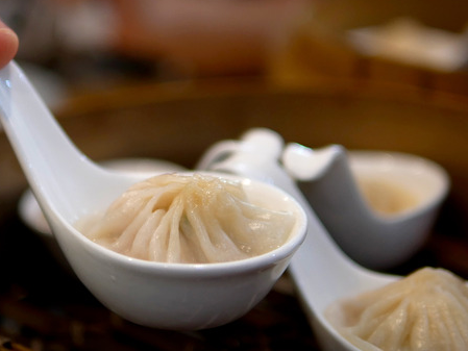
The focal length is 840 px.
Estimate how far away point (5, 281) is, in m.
0.265
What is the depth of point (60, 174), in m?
0.233
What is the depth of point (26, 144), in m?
0.226
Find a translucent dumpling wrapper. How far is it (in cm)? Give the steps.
Pixel: (188, 221)
Opposite edges: (79, 223), (294, 223)
Size in pixels = 294 − 79 = 215 px
Physical size ≈ 5.3 cm
Distance = focal length × physical size / size in pixels = 840 × 5.3 / 215 = 20.7 cm
